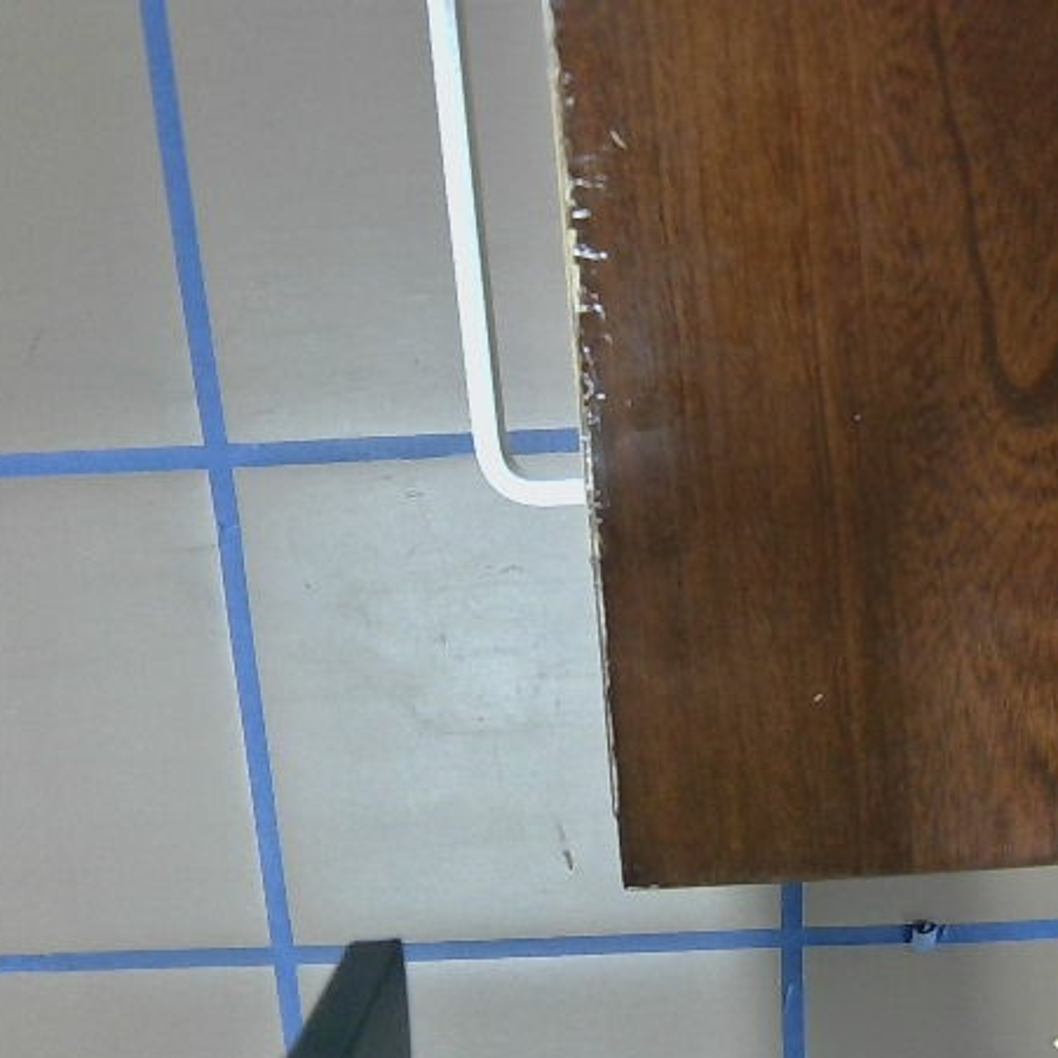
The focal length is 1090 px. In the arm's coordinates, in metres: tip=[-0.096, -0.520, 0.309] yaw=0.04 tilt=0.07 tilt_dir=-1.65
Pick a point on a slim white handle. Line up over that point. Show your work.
Slim white handle: at (524, 491)
Where the gripper would land: (703, 721)
Error right in the image ≈ -0.048 m
Error up in the image ≈ 0.052 m
Image right, in the arm's axes = (cos(yaw), sin(yaw)) = (cos(0.04), sin(0.04)) = (0.999, 0.040)
Image up, in the arm's axes = (-sin(yaw), cos(yaw)) = (-0.040, 0.999)
Move = error right × image right + error up × image up = -0.048 × (0.999, 0.040) + 0.052 × (-0.040, 0.999) = (-0.050, 0.050) m
New position = tip + move = (-0.096, -0.520) + (-0.050, 0.050) = (-0.146, -0.470) m
Distance to move = √((-0.050)² + 0.050²) = 0.071 m
Lined up before the move (within 0.02 m)? 0.071 ≥ 0.02, so no
